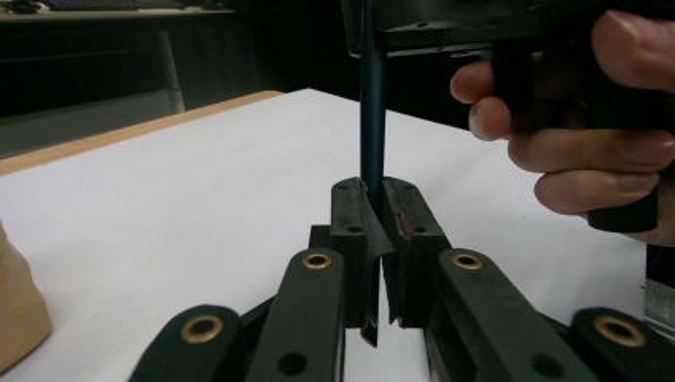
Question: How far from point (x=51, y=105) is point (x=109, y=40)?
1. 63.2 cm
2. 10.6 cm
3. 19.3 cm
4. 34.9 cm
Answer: 4. 34.9 cm

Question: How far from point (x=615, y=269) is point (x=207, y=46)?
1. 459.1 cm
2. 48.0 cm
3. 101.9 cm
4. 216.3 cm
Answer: 4. 216.3 cm

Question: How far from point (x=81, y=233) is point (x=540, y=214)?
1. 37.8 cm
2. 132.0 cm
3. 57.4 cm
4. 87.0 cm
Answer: 1. 37.8 cm

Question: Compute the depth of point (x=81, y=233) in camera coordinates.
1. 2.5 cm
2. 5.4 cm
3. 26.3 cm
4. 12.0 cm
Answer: 3. 26.3 cm

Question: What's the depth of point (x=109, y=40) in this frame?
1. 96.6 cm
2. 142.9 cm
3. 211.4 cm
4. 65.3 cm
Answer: 2. 142.9 cm

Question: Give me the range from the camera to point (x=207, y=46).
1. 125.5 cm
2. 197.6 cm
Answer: 2. 197.6 cm

